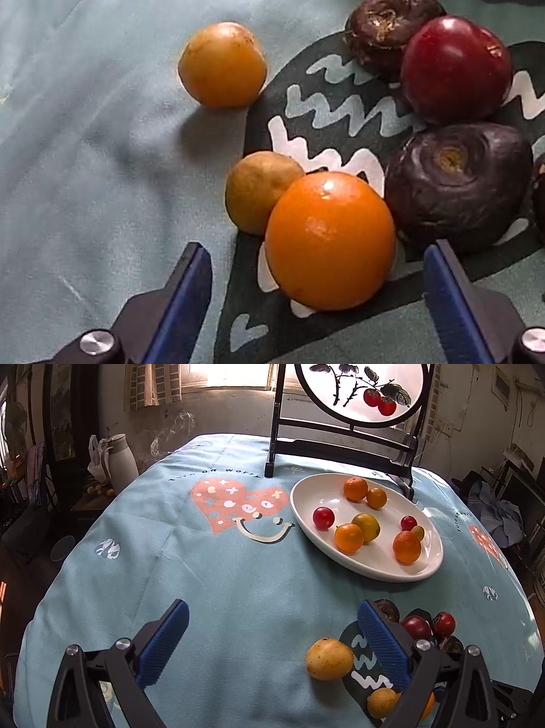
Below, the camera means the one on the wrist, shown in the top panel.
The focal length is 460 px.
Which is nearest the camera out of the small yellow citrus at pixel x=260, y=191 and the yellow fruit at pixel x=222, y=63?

the small yellow citrus

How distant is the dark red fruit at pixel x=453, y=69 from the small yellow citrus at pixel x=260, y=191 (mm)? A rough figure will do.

74 mm

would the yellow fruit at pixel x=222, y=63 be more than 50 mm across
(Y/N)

N

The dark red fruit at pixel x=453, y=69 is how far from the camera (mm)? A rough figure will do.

146 mm

